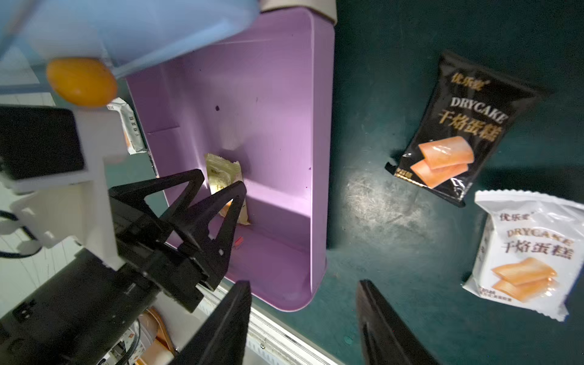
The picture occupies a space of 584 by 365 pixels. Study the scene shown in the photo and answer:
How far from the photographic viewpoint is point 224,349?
0.07 metres

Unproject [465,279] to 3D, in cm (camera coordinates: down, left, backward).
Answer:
(7.3, -13.3, -15.9)

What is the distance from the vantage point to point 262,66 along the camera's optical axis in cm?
18.3

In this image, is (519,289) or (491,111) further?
(519,289)

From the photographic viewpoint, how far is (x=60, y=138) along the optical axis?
0.297 ft

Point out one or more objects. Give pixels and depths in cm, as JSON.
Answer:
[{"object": "pale yellow cookie packet", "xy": [221, 177], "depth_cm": 22.7}]

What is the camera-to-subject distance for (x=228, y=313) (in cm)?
7.9

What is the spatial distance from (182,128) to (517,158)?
29.9 centimetres

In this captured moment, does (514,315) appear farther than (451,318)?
No

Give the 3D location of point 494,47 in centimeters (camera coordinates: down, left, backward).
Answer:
(-6.7, -10.9, -11.2)

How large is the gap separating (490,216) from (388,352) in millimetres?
121

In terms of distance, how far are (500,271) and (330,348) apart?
22.9 cm

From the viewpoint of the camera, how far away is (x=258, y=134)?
208 mm

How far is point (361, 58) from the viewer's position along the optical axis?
0.473ft

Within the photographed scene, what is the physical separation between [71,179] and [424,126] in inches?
7.41

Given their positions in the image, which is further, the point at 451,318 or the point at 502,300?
the point at 451,318

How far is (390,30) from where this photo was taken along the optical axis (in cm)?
13.2

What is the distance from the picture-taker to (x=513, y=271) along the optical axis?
127mm
